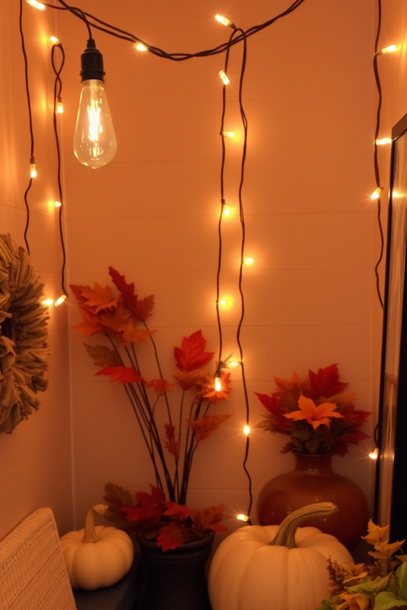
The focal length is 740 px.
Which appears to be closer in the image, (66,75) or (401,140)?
(401,140)

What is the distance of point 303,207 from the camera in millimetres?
2590

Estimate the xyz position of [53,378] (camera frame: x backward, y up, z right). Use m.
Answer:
(-2.50, -0.25, -0.51)

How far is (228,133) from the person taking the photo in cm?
262

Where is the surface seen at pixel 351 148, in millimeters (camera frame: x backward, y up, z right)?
(-2569, 533, 503)

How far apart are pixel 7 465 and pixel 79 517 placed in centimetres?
71

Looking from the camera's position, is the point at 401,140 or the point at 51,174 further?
the point at 51,174

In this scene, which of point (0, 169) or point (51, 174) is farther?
point (51, 174)

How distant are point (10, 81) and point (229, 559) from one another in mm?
1572

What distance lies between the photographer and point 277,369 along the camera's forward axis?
2.61 meters

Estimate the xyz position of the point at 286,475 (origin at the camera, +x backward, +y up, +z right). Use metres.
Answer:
(-2.47, -0.57, 0.28)

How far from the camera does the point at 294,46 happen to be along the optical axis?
2584 mm

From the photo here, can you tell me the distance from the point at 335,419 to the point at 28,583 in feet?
3.61

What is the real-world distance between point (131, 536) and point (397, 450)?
3.89 ft

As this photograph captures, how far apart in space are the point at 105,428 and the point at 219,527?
1.84ft

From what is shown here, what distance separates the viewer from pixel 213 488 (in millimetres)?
2630

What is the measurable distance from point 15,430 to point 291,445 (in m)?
0.93

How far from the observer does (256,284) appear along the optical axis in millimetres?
2613

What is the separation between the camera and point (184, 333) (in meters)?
2.64

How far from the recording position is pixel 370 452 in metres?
2.55

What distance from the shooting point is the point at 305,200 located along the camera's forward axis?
2.59m
